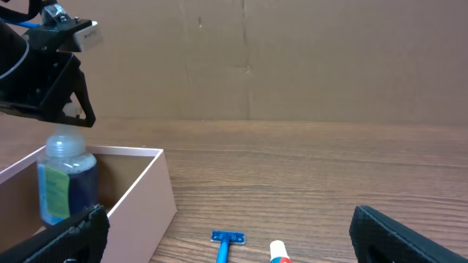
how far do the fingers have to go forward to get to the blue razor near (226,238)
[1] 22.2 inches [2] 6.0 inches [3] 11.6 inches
[2] 6.0 inches
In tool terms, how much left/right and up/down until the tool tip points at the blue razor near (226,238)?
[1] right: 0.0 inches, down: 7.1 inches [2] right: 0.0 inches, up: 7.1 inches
[1] right: 0.0 inches, down: 7.1 inches
